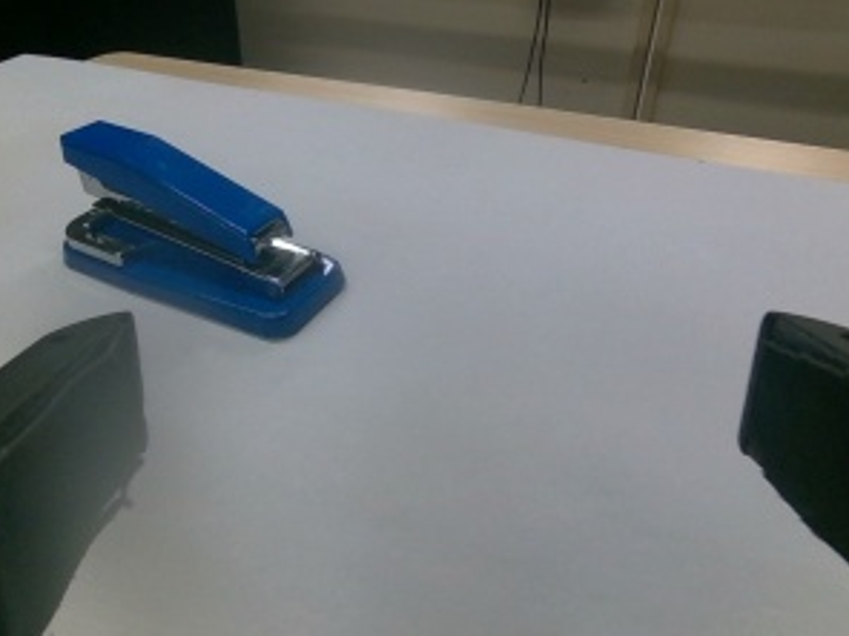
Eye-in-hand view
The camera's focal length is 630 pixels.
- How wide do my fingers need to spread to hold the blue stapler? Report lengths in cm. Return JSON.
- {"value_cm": 5.6}
